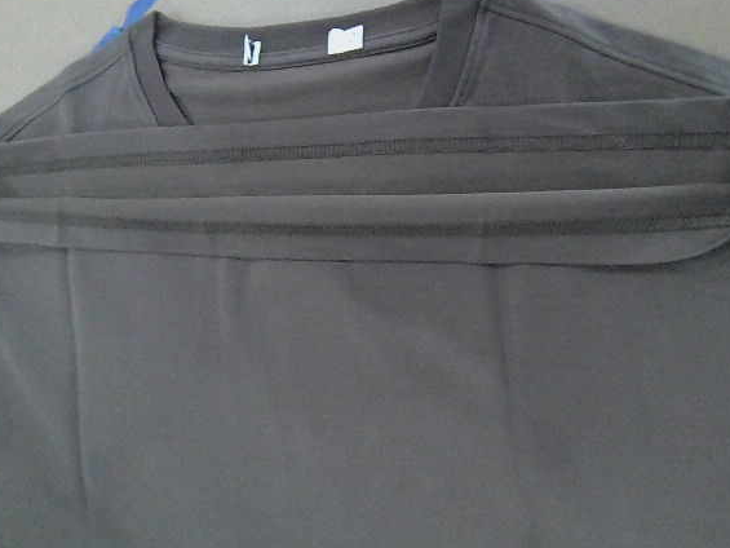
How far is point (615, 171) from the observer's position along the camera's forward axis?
0.891ft

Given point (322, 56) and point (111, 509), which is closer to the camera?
point (322, 56)

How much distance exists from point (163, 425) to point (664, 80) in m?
0.32

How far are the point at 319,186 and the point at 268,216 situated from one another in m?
0.03

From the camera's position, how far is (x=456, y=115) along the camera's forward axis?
0.29 m

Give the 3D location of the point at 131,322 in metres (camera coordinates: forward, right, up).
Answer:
(0.359, -0.139, -0.029)

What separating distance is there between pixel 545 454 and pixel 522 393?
0.03 m

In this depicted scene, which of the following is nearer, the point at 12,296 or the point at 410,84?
the point at 410,84

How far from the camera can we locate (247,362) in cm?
33.7

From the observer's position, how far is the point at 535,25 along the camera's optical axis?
0.909 feet

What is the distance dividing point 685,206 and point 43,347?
0.37 meters

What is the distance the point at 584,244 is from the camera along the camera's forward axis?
278 millimetres

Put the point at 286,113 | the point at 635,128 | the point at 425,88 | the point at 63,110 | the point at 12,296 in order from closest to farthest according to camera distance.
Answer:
1. the point at 635,128
2. the point at 425,88
3. the point at 286,113
4. the point at 63,110
5. the point at 12,296

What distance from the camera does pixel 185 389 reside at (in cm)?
35.1

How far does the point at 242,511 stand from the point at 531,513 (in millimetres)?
160

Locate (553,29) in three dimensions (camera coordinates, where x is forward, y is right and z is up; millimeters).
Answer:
(275, 88, 115)

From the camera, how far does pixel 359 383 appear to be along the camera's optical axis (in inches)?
12.53

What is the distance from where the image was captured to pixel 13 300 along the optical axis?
1.262 ft

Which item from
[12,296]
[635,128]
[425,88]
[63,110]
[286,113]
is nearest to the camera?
[635,128]

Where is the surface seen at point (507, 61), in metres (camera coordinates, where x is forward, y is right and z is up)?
(0.282, 0.068, 0.102)

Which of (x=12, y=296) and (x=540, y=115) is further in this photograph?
(x=12, y=296)

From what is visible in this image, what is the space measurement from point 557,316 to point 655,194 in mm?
71

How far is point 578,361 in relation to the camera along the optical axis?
283 mm
